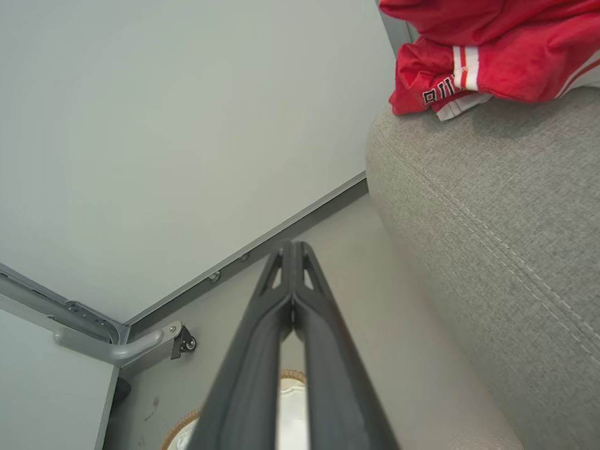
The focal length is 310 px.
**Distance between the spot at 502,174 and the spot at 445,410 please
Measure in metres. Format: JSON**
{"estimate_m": 0.373}

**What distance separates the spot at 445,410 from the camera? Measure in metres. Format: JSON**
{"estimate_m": 0.434}

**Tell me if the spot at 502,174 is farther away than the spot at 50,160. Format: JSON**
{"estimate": false}

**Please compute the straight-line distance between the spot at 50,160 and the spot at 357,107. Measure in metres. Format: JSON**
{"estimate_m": 0.615}

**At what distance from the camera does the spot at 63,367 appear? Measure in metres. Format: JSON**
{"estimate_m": 0.631}

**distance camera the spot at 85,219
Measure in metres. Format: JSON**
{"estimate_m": 0.642}

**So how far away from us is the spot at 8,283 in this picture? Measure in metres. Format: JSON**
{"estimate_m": 0.653}

